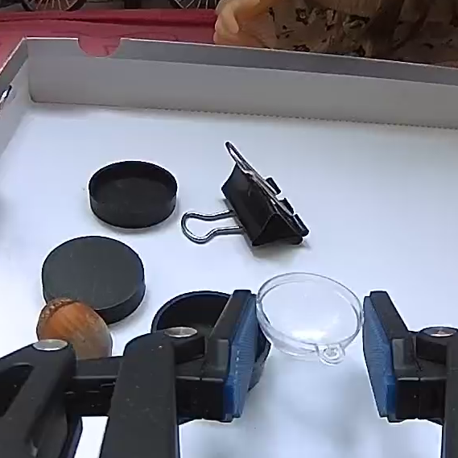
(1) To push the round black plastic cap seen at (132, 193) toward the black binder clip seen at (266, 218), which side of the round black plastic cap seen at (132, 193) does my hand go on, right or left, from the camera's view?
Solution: left
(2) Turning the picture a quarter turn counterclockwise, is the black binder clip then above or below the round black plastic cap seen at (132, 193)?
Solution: above
